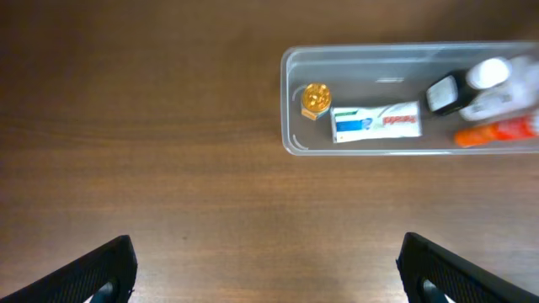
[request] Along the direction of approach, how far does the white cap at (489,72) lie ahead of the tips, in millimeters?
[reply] 246 millimeters
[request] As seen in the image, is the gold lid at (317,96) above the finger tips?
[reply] yes
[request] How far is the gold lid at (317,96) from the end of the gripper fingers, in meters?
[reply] 0.31 meters
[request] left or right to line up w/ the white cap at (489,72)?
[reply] right
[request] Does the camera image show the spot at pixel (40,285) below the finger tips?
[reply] yes
